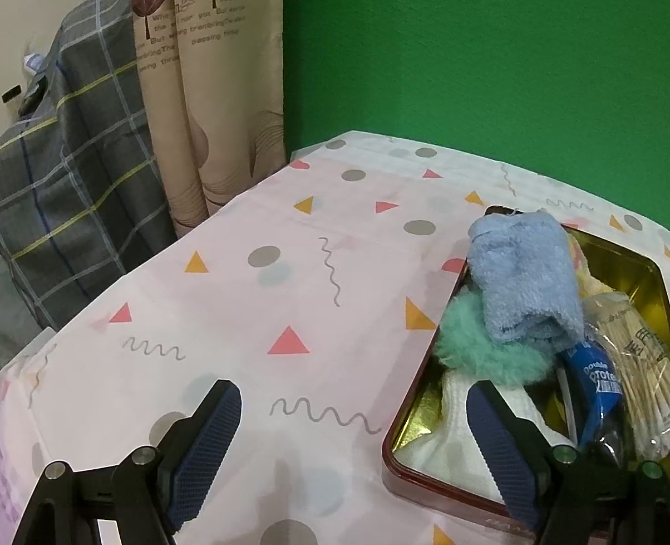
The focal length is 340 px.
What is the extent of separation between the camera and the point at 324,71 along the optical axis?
54.1 cm

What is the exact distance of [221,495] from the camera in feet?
0.535

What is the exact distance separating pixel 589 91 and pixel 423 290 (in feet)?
1.189

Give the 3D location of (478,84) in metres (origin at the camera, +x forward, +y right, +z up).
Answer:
(0.404, 0.198, 0.269)

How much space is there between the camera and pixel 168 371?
23.1 centimetres

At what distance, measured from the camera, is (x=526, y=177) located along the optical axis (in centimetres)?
40.6

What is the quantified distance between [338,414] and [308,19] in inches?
24.27

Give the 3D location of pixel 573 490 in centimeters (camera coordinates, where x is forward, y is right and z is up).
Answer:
(5.1, 5.2, -4.7)

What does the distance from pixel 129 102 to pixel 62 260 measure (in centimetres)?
34.3

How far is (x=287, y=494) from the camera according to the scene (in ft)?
0.539

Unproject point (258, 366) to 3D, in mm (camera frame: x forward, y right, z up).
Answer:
(231, -54, -66)

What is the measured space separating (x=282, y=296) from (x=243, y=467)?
0.141 metres

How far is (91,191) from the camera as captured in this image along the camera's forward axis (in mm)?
509

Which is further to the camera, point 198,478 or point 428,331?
point 428,331

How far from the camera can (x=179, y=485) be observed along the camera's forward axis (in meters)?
0.064

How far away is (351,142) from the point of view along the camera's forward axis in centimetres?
51.8

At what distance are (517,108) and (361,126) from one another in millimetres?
269

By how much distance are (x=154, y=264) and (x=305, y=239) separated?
0.163m

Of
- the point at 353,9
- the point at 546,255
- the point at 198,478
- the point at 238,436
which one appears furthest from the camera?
the point at 353,9

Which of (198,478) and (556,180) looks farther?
(556,180)

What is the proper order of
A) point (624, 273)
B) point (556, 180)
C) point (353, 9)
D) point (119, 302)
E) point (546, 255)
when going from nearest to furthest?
point (546, 255) → point (624, 273) → point (119, 302) → point (556, 180) → point (353, 9)

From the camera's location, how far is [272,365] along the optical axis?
0.230 meters
